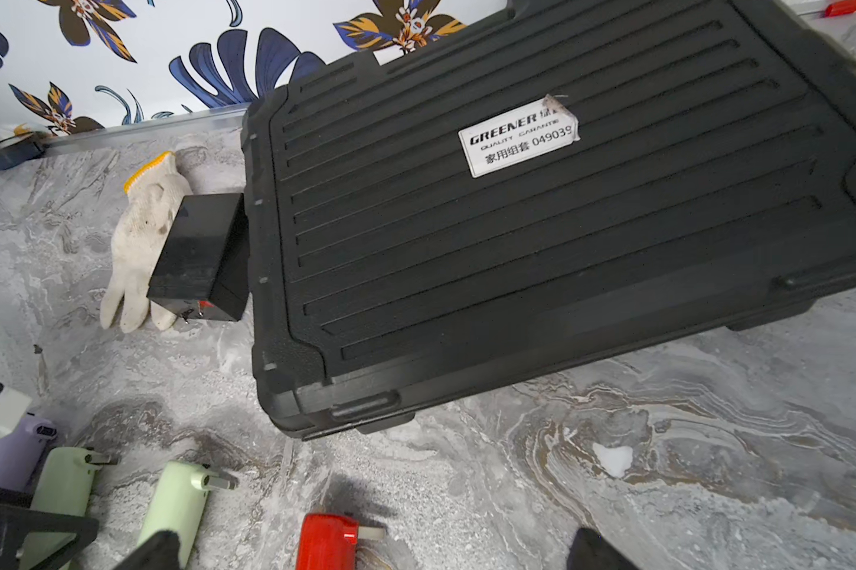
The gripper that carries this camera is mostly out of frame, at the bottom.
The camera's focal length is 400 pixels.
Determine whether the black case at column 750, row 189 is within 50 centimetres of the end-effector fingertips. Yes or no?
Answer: Yes.
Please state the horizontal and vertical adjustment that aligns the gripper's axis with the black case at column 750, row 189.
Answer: Right by 18.5 centimetres, up by 5.8 centimetres.
